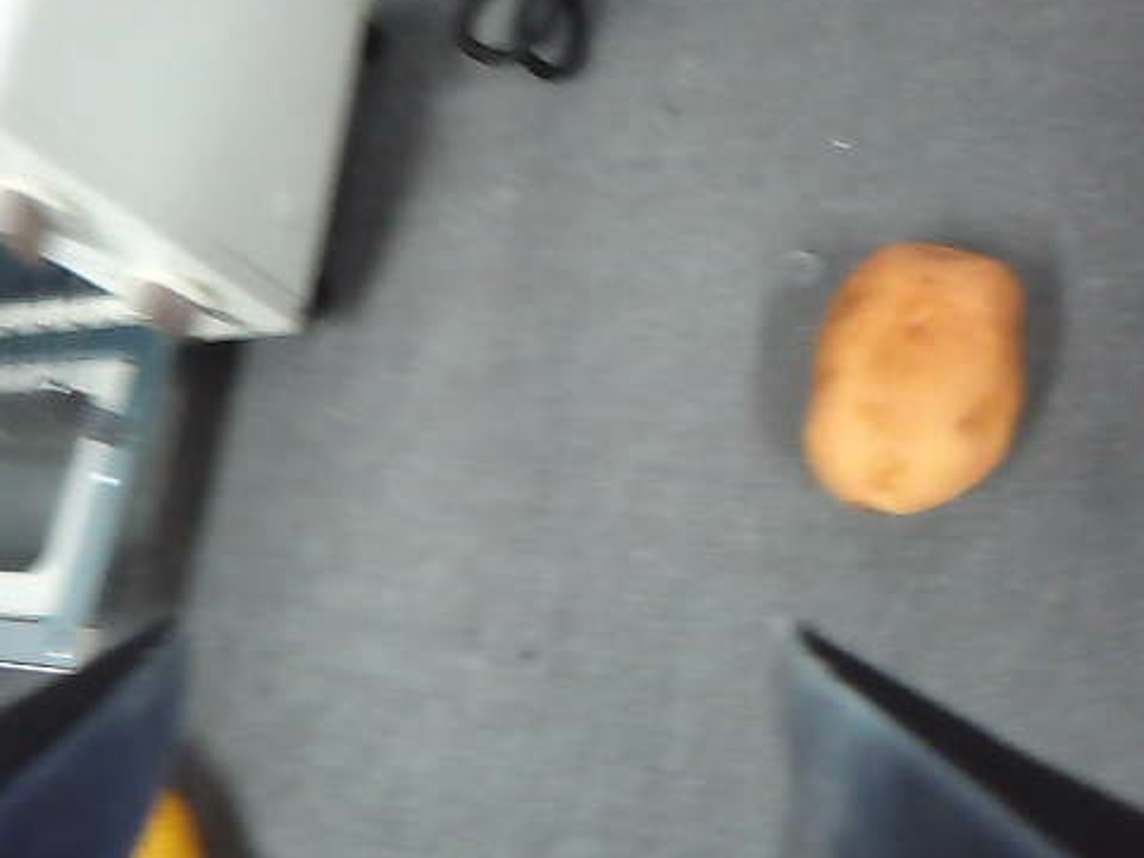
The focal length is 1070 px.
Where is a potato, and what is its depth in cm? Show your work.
Location: (918, 375)
Edge pixels: (900, 514), (939, 245)
Apparent size = √((939 − 900)² + (514 − 245)²) = 272 px
True size ≈ 8.9 cm
Depth = focal length × true size / apparent size = 1070 × 8.9 / 272 = 35.0 cm
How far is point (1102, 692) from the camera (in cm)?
33.4
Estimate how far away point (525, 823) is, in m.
0.401
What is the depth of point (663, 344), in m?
0.436
